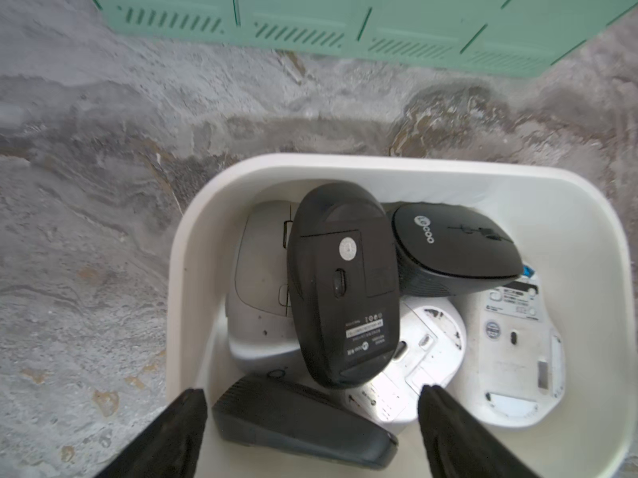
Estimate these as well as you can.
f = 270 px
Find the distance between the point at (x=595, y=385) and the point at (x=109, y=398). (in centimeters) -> My estimate is 29.5 cm.
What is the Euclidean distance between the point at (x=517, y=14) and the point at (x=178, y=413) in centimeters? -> Close to 25.1 cm.
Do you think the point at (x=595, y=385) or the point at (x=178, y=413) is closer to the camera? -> Closer: the point at (x=178, y=413)
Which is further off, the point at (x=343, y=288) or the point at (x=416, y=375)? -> The point at (x=416, y=375) lies farther out.
